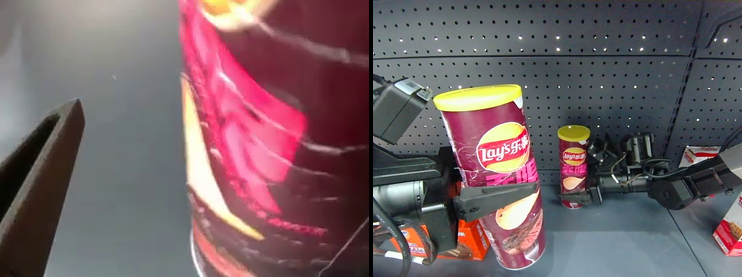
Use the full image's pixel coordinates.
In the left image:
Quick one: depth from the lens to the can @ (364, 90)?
0.042m
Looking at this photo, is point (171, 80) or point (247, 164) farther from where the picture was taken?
point (171, 80)
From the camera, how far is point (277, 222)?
0.069m
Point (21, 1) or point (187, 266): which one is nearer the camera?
point (187, 266)
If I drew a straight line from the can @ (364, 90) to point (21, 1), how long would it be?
0.263m
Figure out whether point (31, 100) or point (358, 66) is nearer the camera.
point (358, 66)
